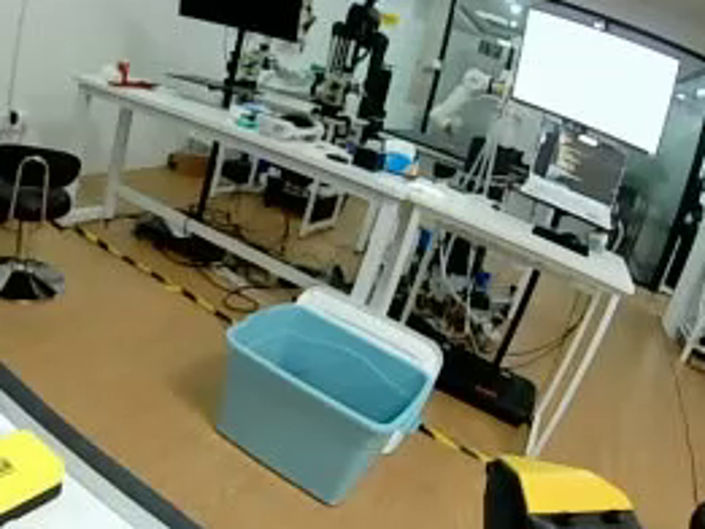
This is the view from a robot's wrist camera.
more distant: the surface at (122, 322) or the surface at (22, 400): The surface at (122, 322)
closest to lens, the surface at (438, 300) or the surface at (90, 311): The surface at (90, 311)
distance from camera to the surface at (106, 398): 5.1 feet
viewer distance to the surface at (106, 149): 10.6 feet
measured distance the surface at (122, 322) to the surface at (106, 149): 5.6 feet
measured distance the surface at (438, 300) to the surface at (22, 400): 8.7 feet
